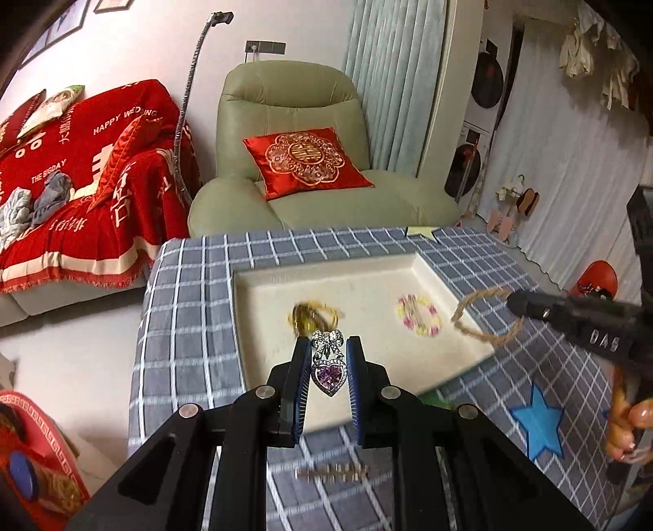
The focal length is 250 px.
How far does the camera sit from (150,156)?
58.3cm

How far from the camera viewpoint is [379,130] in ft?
3.887

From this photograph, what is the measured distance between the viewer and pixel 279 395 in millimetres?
80

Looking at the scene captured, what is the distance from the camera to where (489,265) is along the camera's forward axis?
47.3 centimetres

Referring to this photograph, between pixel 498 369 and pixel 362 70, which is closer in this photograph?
pixel 498 369

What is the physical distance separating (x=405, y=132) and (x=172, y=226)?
3.625ft

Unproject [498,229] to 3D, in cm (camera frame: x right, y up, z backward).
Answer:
(154.9, 46.0, -190.8)

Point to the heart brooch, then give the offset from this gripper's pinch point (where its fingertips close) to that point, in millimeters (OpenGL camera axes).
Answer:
[329,370], offset (0, -12, 6)

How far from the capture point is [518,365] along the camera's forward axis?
10.89 inches

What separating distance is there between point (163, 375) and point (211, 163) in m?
1.481

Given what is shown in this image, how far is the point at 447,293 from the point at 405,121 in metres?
1.073

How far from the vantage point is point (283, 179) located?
0.818 metres

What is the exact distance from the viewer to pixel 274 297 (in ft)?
1.060

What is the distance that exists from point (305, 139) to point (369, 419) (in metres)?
1.050

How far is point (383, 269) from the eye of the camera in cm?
39.2

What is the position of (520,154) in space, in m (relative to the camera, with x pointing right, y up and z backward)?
(1.752, 1.150, -1.604)

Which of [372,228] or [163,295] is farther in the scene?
[372,228]

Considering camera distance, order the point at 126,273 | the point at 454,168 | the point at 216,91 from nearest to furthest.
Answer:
1. the point at 126,273
2. the point at 216,91
3. the point at 454,168
